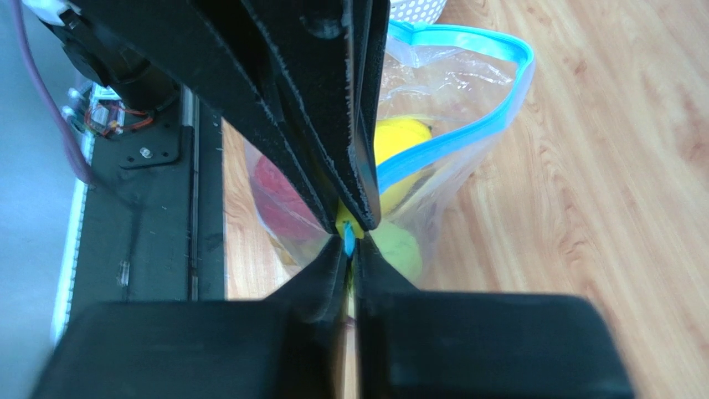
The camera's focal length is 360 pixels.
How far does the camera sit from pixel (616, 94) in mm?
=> 443
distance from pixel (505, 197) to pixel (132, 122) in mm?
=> 451
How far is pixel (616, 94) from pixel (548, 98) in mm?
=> 87
